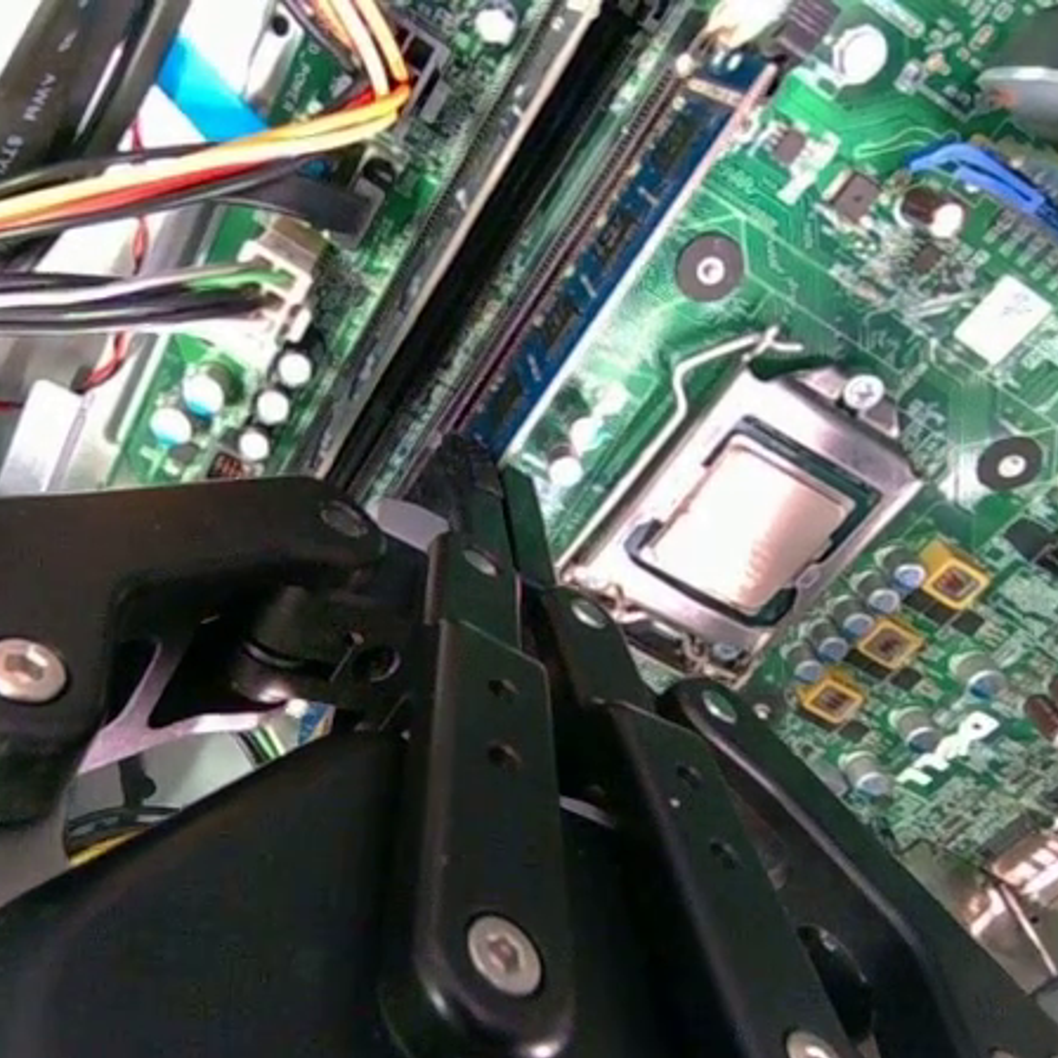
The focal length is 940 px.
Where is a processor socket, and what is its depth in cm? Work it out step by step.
Location: (730, 525)
Opposite edges: (636, 626), (843, 409)
Size in the image = √((843 - 636)² + (626 - 409)²) = 300 px
Real size ≈ 6.1 cm
Distance = focal length × real size / size in the image = 940 × 6.1 / 300 = 19.1 cm
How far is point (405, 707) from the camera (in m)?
0.096
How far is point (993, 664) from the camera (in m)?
0.206
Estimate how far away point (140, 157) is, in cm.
11.8
